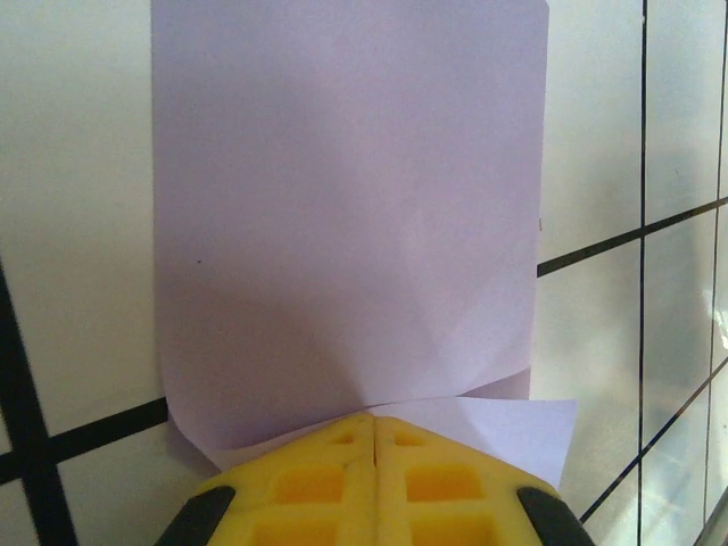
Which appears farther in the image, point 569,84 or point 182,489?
point 569,84

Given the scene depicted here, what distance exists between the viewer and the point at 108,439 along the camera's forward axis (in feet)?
0.212

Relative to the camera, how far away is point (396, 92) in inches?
3.65

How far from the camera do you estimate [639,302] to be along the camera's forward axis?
0.183m

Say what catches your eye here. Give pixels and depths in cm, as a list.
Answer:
- sheet [341, 204]: 8.7 cm

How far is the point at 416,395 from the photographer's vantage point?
0.104 metres

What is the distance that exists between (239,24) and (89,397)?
61mm

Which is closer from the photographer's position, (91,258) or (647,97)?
(91,258)

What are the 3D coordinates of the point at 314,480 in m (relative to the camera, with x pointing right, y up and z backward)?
(-0.008, -0.033, -0.072)

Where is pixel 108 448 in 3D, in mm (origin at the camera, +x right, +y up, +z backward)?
(-37, -25, -65)

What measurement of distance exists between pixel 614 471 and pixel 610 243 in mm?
95

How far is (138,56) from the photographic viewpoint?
0.063m

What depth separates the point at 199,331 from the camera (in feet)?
0.235

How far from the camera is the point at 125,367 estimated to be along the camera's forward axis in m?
0.065

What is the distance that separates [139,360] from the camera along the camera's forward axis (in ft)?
0.218

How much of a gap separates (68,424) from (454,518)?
5.4 cm

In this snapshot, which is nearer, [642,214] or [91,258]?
[91,258]

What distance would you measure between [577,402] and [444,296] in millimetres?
83
